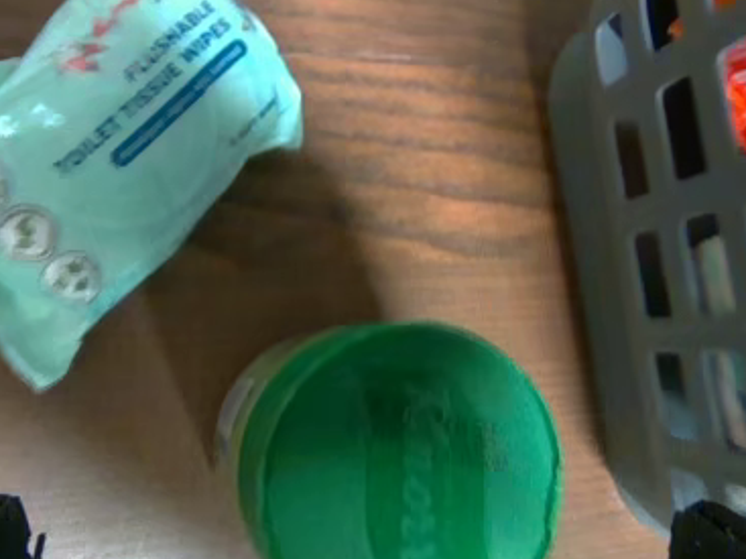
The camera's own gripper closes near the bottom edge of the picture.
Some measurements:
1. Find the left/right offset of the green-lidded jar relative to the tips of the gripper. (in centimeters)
Right: 0.9 cm
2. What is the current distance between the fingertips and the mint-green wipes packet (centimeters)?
11.6 cm
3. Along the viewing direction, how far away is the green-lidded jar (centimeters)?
13.0 cm
